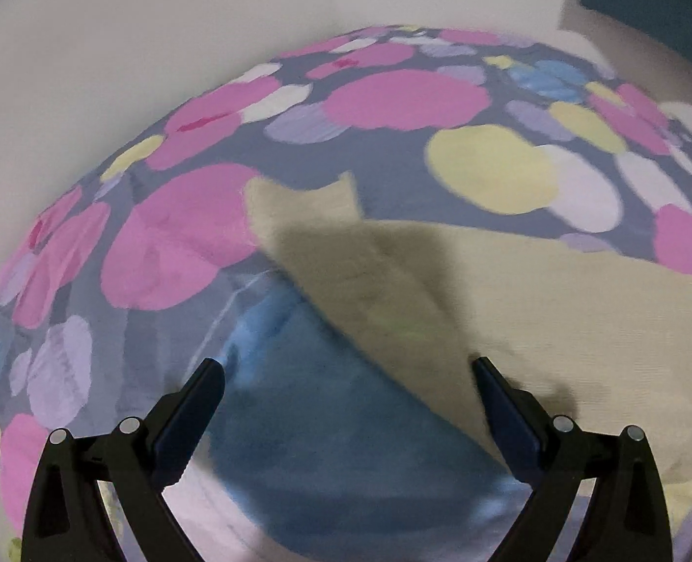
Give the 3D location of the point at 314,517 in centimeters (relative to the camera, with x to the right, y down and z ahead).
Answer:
(-1.2, 8.9, 8.6)

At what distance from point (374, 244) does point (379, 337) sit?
5.1cm

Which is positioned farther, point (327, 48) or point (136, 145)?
point (327, 48)

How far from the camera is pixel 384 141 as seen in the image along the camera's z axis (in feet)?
0.693

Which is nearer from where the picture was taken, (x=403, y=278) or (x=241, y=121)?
(x=403, y=278)

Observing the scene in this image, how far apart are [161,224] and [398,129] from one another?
0.200 m

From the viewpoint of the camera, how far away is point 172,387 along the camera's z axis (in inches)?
4.71

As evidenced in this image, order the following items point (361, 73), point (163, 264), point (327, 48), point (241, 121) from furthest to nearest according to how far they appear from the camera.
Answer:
point (327, 48)
point (361, 73)
point (241, 121)
point (163, 264)

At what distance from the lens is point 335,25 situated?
0.578m

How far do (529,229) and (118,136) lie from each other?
0.600 meters

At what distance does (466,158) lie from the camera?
0.615 ft

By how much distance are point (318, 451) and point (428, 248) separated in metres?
0.108

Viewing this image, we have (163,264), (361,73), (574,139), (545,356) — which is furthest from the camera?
(361,73)

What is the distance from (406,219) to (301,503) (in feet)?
0.486

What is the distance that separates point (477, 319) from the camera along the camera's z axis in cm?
12.4

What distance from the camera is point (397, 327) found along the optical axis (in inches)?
4.94

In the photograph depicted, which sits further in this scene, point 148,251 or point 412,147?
point 412,147

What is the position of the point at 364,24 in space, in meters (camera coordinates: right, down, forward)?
(0.048, -0.662, 0.566)

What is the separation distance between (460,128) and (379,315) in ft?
0.591

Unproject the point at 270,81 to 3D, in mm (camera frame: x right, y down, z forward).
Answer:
(-109, -288, 356)

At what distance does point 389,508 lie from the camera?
8.6 centimetres

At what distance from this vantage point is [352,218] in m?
0.159

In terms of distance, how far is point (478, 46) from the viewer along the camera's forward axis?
0.357 meters
